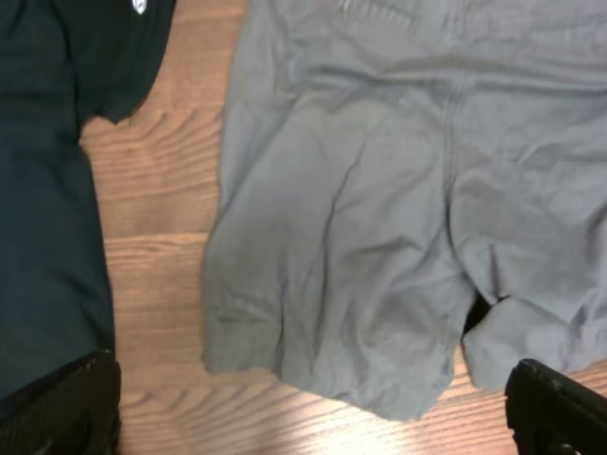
**Question:** How far forward must the end effector still travel before its fingertips draw level with the grey garment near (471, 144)? [centimetres] Return JSON.
**Answer:** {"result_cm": 34.0}

**Question:** Shift the hand to face the black T-shirt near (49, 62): how much over and up or down? [centimetres] Return JSON. Use signs: + is right and up.
**Answer:** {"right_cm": -25.5, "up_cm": 4.4}

**Question:** Sideways distance, fingertips to the grey garment? [centimetres] Return JSON. Use signs: + is right.
**Answer:** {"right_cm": 15.6}

**Question:** How far back from the lens is the black T-shirt? [centimetres] Return JSON.
**Answer:** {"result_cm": 38.9}

